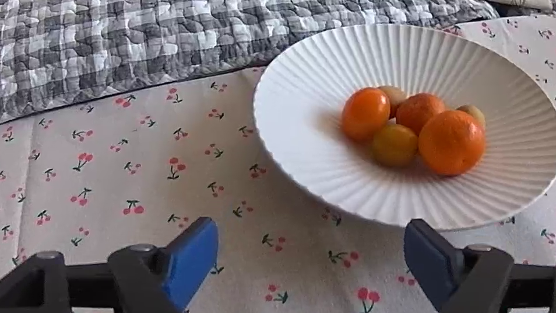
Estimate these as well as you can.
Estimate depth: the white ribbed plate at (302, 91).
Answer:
Roughly 0.312 m from the viewpoint.
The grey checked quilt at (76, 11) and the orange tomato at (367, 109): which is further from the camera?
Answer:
The more distant is the grey checked quilt.
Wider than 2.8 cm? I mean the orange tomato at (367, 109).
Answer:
yes
